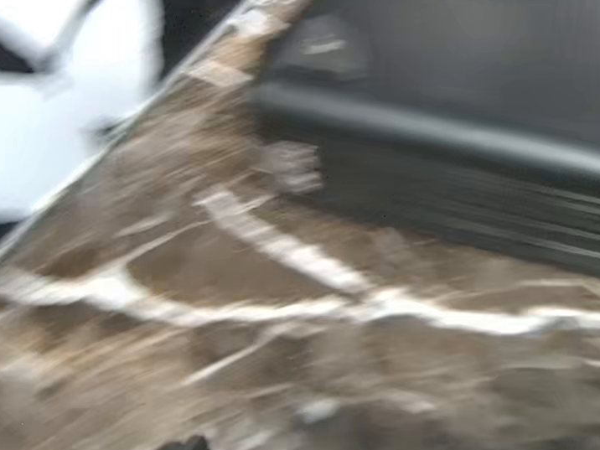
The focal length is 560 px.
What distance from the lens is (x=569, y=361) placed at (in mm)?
173

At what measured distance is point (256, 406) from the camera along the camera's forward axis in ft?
0.612

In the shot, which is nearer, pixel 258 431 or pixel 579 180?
pixel 579 180

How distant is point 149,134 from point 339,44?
0.109 meters

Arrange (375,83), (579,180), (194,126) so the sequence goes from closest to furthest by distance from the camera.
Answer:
(579,180), (375,83), (194,126)

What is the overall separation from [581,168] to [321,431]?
104 mm

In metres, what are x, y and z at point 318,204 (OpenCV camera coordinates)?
(0.007, -0.007, 0.212)

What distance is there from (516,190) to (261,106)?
83 mm

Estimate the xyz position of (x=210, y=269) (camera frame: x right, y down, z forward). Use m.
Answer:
(-0.028, 0.013, 0.220)

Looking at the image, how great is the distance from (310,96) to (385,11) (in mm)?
48

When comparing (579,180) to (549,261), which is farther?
(549,261)

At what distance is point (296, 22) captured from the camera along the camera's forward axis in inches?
7.70

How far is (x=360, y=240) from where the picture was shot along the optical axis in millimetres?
215

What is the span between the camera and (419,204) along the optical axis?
18.9cm

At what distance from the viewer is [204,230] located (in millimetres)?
230

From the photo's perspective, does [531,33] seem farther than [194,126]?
No

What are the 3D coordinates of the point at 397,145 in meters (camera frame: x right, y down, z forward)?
(0.030, -0.023, 0.174)

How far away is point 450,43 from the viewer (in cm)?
18.5

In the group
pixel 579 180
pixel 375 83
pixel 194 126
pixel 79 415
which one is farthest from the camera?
pixel 194 126

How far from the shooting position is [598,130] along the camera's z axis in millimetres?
153

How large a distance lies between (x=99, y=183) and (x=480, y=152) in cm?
15.4

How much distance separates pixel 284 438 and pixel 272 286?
0.049m

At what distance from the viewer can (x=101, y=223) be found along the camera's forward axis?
240 mm
